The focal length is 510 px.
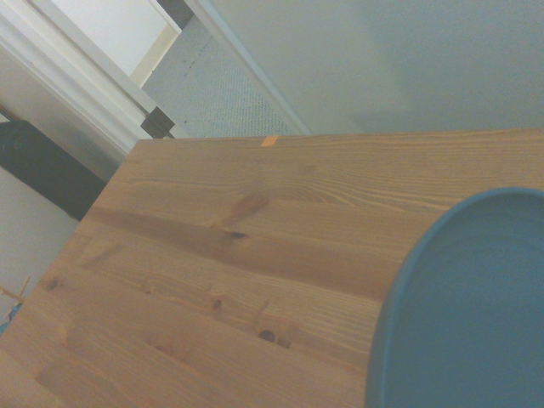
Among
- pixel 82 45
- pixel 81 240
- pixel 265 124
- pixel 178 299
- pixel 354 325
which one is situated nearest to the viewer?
pixel 354 325

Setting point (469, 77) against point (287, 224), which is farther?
point (469, 77)

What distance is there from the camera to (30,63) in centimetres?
168.8

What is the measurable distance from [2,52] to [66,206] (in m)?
0.632

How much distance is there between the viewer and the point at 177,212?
0.638 metres

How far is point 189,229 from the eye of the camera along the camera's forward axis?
1.971 ft

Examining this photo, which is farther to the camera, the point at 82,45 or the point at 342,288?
the point at 82,45

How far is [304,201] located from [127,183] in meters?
0.363

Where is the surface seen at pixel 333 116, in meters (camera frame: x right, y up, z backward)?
(0.128, 0.184, -1.086)

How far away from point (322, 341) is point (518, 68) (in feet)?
1.829

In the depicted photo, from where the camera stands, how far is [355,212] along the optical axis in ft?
1.505

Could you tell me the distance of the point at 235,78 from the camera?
2.627 m

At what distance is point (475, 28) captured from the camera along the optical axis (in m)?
0.725

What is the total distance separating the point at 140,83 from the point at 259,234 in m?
3.016

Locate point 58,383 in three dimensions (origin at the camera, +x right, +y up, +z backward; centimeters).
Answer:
(-23.7, -20.0, -57.5)

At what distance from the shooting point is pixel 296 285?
450mm

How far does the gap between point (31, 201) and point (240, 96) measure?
105.8 cm

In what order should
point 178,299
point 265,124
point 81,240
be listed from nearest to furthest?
point 178,299 → point 81,240 → point 265,124

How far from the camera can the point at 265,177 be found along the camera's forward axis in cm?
57.4

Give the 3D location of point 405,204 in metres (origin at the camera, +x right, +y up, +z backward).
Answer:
(0.110, -0.001, -0.431)

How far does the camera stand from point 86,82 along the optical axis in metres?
1.799

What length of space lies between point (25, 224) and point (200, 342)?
6.920 ft
